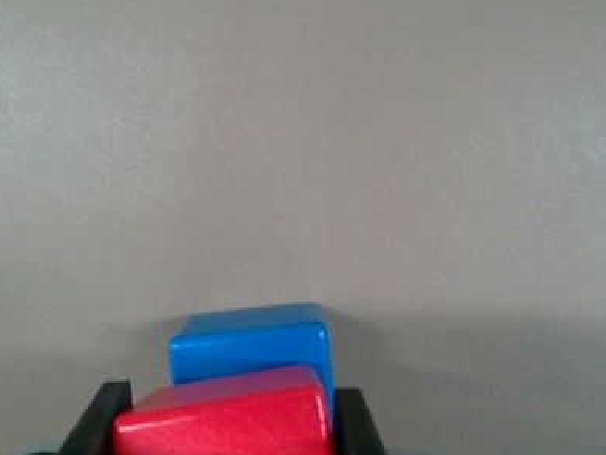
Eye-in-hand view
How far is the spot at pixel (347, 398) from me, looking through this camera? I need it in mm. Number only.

149

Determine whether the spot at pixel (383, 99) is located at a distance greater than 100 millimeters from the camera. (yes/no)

Yes

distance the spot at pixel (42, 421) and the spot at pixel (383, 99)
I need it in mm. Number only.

181

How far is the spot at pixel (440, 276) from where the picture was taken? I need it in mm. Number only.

234

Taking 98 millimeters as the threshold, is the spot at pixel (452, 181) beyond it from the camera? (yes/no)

Yes

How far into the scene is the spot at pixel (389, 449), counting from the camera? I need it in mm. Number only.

233

